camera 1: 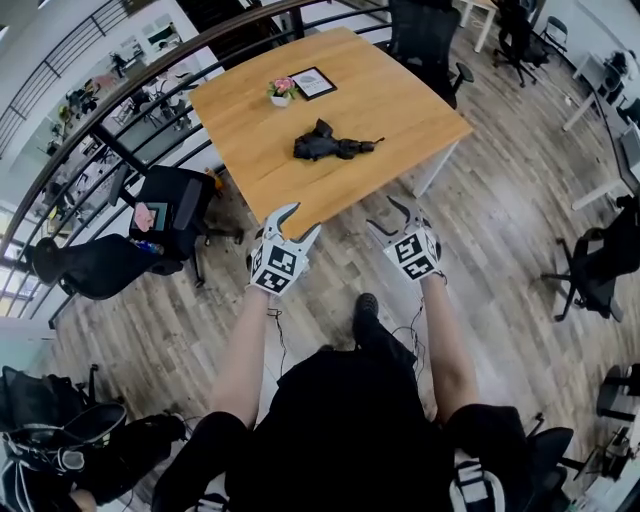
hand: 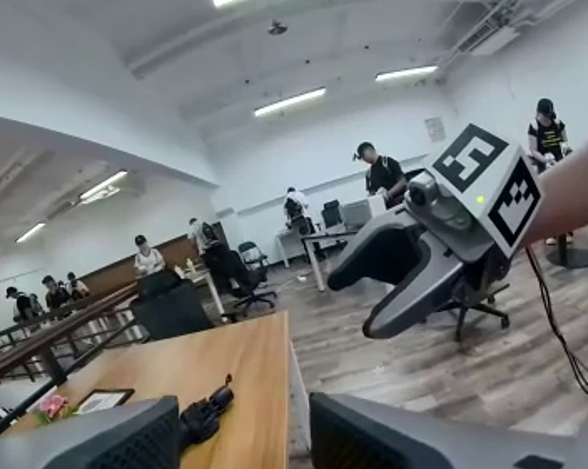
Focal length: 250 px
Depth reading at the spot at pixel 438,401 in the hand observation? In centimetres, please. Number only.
109.4
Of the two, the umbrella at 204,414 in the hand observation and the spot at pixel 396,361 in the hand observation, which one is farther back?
spot at pixel 396,361 in the hand observation
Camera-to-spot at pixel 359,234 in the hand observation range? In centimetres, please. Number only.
26.2
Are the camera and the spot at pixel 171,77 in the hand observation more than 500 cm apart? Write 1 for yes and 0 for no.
0
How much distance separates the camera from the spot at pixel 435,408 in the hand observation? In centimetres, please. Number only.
105.8
